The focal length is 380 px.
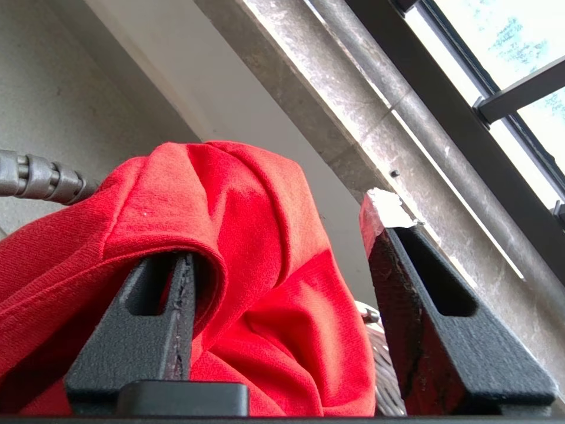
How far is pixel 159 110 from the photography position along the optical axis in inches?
20.27

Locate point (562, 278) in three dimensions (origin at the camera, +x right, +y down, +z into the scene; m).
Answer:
(0.279, 0.067, 0.401)

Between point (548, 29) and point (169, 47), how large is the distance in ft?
1.193

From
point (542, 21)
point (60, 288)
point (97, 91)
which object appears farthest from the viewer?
point (97, 91)

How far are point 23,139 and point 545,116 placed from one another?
0.579 meters

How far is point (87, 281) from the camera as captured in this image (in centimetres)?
7.9

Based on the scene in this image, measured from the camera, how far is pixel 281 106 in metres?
0.368

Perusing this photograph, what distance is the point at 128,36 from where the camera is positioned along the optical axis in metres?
0.454

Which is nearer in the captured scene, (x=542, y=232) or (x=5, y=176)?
(x=5, y=176)

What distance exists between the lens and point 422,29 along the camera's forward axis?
348 millimetres

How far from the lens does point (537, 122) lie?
384 mm

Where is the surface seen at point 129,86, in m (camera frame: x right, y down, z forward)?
(-0.218, -0.177, 0.522)

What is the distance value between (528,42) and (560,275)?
0.742 ft

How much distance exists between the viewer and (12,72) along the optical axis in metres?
0.467

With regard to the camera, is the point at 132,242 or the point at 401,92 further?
the point at 401,92

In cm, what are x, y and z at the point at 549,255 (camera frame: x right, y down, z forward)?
(26.2, 4.3, 39.4)

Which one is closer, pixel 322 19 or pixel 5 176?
pixel 5 176

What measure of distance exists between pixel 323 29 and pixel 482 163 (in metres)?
0.200

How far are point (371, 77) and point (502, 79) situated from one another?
0.120m

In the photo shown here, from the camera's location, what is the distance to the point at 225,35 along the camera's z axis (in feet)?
1.175

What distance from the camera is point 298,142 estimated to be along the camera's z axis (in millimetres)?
390

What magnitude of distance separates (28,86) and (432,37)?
1.593ft

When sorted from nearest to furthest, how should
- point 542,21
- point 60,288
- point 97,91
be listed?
point 60,288, point 542,21, point 97,91
